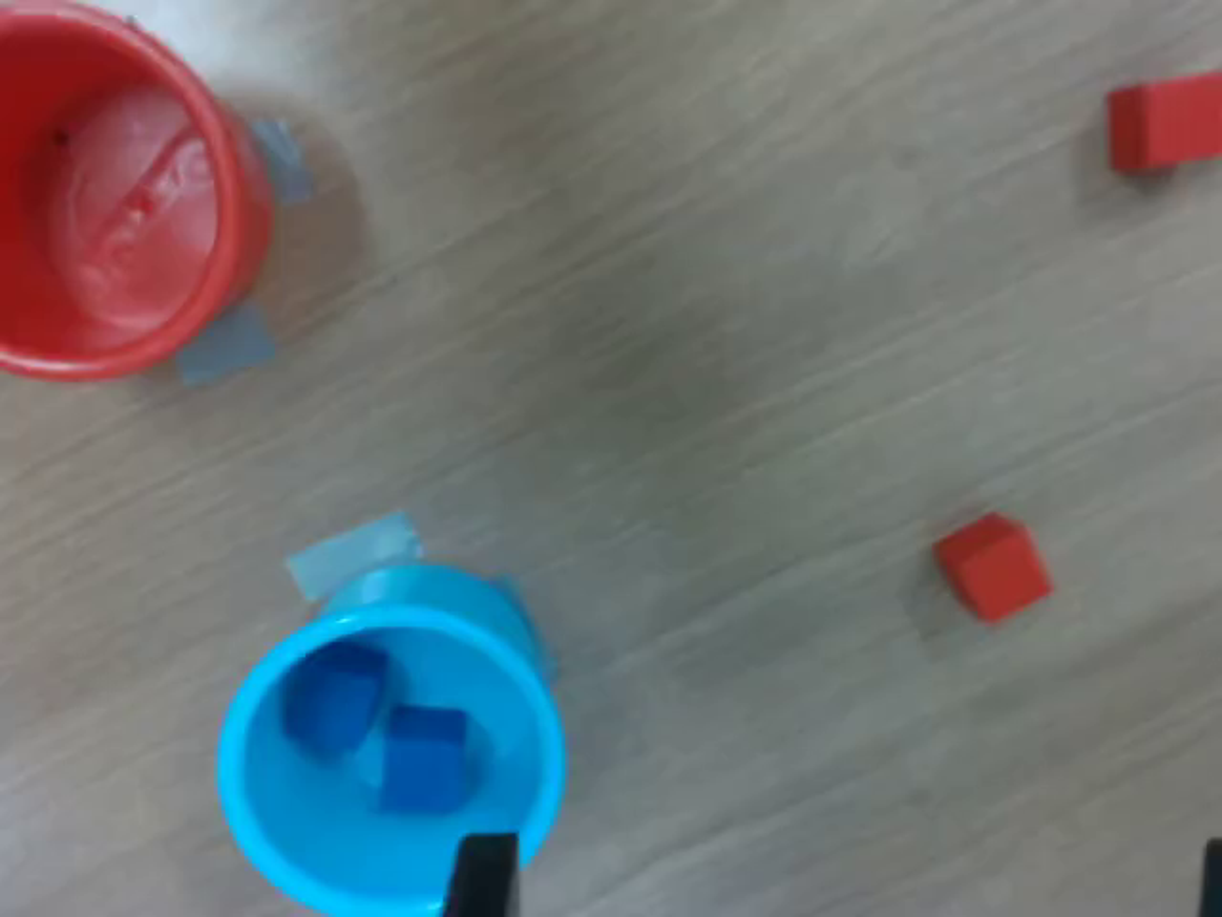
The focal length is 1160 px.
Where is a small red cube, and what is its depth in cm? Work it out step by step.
Position in the image: (990, 562)
Edges: (972, 525), (1017, 610)
Size in pixels = √((1017 - 972)² + (610 - 525)²) = 96 px
True size ≈ 3.2 cm
Depth = focal length · true size / size in pixels = 1160 · 3.2 / 96 = 38.7 cm
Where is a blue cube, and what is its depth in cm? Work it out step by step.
Position in the image: (426, 782)
Edges: (425, 812), (431, 709)
Size in pixels = √((431 - 425)² + (812 - 709)²) = 103 px
True size ≈ 3.4 cm
Depth = focal length · true size / size in pixels = 1160 · 3.4 / 103 = 38.3 cm
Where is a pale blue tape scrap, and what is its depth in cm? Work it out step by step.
Position in the image: (384, 543)
Edges: (295, 581), (415, 532)
Size in pixels = √((415 - 295)² + (581 - 532)²) = 130 px
True size ≈ 4.5 cm
Depth = focal length · true size / size in pixels = 1160 · 4.5 / 130 = 40.2 cm
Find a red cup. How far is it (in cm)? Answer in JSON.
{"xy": [138, 205], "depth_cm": 36.9}
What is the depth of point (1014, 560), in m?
0.393
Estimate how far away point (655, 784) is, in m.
0.430
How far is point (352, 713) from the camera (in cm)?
38.2
